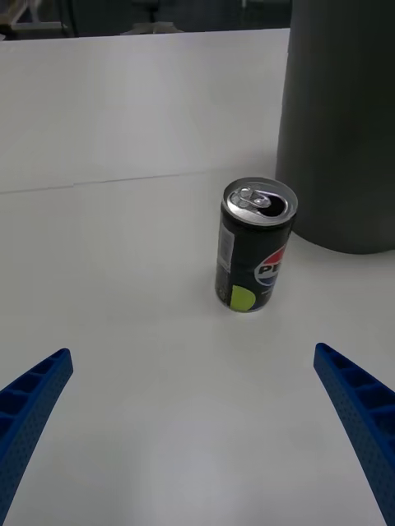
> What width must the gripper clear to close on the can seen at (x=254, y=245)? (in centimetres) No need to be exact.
roughly 5cm
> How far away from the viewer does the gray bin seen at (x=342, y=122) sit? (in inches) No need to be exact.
Close to 10in.
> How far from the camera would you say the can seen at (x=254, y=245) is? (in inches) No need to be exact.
The camera is 9in from the can seen at (x=254, y=245).
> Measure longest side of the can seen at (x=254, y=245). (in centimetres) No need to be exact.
11cm or so.
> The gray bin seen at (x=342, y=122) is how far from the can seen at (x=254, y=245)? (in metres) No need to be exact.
Around 0.12m, point to point.
